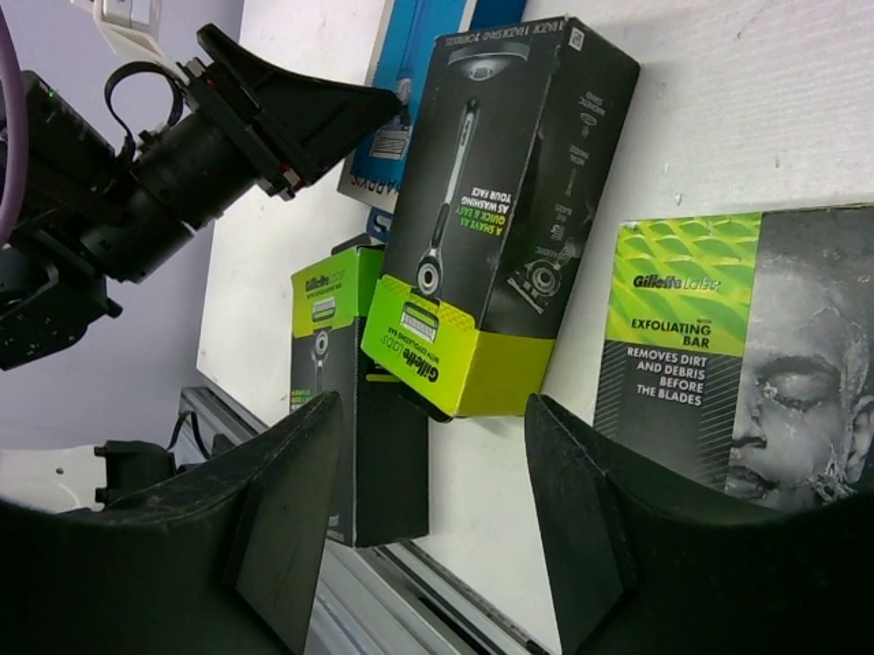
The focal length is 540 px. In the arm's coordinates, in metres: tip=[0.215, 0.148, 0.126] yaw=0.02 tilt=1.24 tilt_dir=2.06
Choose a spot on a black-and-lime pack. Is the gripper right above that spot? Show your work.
Black-and-lime pack: pixel (526, 101)
Where the gripper would land: (585, 395)
Offset right in the image ≈ -0.026 m
Offset up in the image ≈ 0.126 m
Image right, in the arm's axes = (cos(yaw), sin(yaw)) = (cos(0.02), sin(0.02)) = (1.000, 0.020)
Image up, in the arm's axes = (-sin(yaw), cos(yaw)) = (-0.020, 1.000)
Move = offset right × image right + offset up × image up = -0.026 × (1.000, 0.020) + 0.126 × (-0.020, 1.000) = (-0.029, 0.125) m
Goal = tip + move = (0.215, 0.148) + (-0.029, 0.125) = (0.186, 0.273) m
Length of the move = √((-0.029)² + 0.125²) = 0.128 m
Lined up (within 0.02 m)? 0.128 ≥ 0.02, so no
